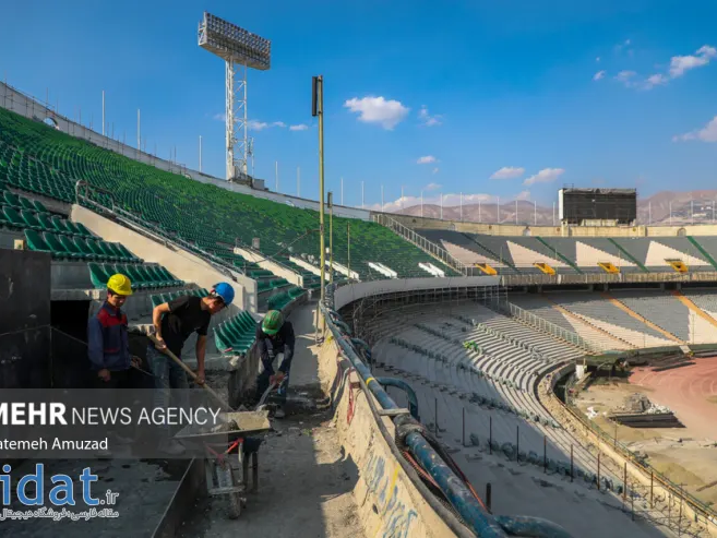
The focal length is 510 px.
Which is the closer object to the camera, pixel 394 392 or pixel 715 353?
pixel 394 392

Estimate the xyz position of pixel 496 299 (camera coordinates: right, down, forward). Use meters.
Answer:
(10.20, 2.27, 38.41)

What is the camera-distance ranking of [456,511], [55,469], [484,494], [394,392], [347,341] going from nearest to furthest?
[456,511] → [55,469] → [347,341] → [484,494] → [394,392]

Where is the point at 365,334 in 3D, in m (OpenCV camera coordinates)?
(0.26, 2.68, 21.07)

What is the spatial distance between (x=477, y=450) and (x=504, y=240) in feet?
133

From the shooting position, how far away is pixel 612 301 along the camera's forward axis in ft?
136

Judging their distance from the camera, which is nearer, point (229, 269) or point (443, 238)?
point (229, 269)

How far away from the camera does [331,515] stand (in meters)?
3.70

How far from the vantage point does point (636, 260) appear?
153ft

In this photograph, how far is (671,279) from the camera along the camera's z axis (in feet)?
139

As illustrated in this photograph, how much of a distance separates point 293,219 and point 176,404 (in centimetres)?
3369

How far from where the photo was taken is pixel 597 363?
27.7m

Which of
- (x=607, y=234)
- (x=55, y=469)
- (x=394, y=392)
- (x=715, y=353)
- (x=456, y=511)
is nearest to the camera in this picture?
(x=456, y=511)

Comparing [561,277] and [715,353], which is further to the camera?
[561,277]

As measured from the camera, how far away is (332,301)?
1288 centimetres

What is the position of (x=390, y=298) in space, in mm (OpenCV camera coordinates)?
(1737, 1626, 28427)

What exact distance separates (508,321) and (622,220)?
2664cm

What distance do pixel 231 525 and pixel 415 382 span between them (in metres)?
14.1

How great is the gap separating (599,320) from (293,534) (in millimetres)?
38243

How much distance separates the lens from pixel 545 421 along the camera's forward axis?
17100mm

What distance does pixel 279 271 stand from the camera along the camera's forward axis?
21.1 metres

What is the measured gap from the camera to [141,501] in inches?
149

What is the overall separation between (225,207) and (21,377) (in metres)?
29.6
